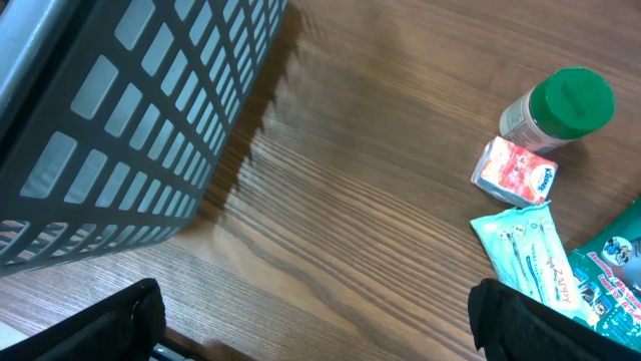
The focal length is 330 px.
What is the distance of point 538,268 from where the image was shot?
32.0 centimetres

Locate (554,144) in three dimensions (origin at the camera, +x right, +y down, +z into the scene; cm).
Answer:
(24.1, -3.8, 33.3)

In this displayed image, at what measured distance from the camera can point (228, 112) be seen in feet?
1.04

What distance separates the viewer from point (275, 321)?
0.34 m

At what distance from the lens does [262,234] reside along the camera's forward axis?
357 millimetres

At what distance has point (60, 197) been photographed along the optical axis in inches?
5.49

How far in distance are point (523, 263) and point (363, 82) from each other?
10.43 inches

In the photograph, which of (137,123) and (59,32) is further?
(137,123)

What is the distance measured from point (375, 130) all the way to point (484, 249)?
179mm

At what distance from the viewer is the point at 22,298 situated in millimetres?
341

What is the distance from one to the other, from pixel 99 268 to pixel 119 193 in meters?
0.22

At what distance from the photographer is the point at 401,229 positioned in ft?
1.18

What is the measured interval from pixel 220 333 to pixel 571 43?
54.7cm

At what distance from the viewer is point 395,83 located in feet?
1.31

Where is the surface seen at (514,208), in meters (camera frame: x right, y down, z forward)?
(0.206, 0.028, 0.345)

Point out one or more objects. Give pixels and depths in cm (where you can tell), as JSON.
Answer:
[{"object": "small red-and-white box", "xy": [514, 171], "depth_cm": 34.5}, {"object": "teal packet", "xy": [529, 250], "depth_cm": 32.4}, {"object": "grey mesh basket", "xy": [90, 150]}, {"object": "green-lidded bottle", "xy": [559, 103], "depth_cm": 30.1}]

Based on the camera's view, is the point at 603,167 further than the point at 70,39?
Yes

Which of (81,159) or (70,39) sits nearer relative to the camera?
(70,39)
